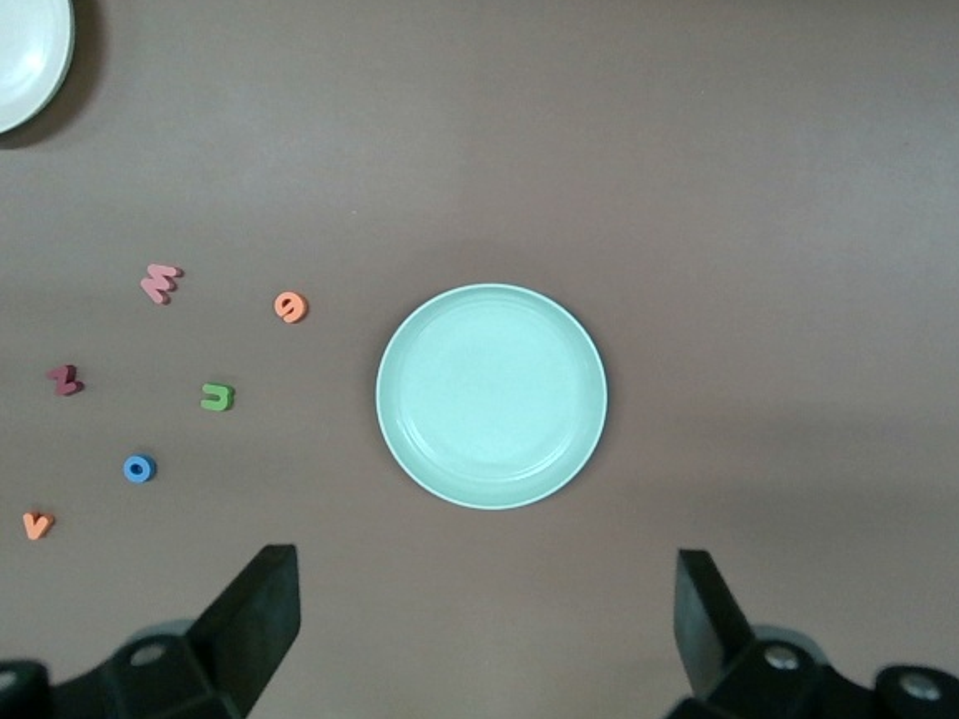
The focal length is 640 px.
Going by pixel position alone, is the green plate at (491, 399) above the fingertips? Yes
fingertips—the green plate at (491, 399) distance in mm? About 408 millimetres
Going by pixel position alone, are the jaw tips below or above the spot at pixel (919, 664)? Above
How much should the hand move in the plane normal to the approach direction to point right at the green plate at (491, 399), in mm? 24 millimetres to the left; 49 millimetres down
